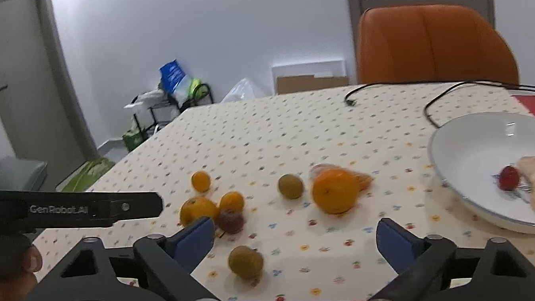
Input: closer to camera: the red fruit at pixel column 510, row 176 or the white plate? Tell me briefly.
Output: The red fruit is closer.
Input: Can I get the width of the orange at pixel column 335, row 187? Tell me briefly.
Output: 4.3cm, roughly.
